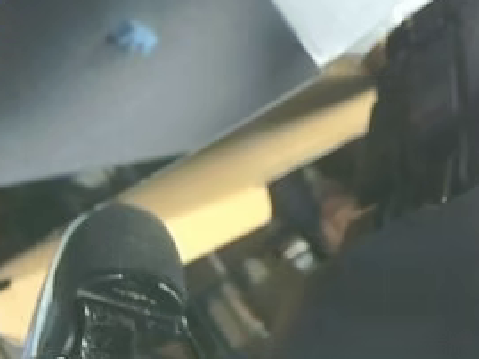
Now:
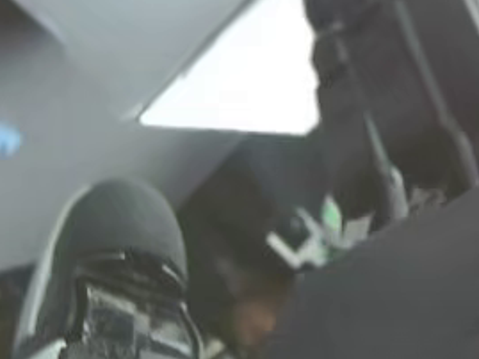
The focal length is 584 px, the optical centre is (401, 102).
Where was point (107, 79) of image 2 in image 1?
[299, 6]
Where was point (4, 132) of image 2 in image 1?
[142, 32]
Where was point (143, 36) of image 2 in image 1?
out of view
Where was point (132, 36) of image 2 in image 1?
out of view
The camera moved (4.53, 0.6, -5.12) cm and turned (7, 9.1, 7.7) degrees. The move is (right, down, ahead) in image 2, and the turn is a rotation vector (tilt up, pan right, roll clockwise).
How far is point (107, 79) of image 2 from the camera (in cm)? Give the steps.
Same point in image 1: (299, 6)
Lens distortion: small
Corrected for the turn = (299, 6) rotated by (-7, -9.1, -7.7) degrees = (194, 97)
Parallax in x = 194 − 107 = 87 px
Pixels from centre = 194 − 401 = -207 px
Depth = (focal length × move right − pixels from centre × move ahead) / parallax = (584 × 4.53 − (-207) × (-5.12)) / 87 = (2645.52 − 1059.84) / 87 = 1585.68 / 87 = 18.2 cm
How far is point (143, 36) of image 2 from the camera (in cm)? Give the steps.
Same point in image 1: out of view, so can't triangulate
Depth ≈ 18.5 cm
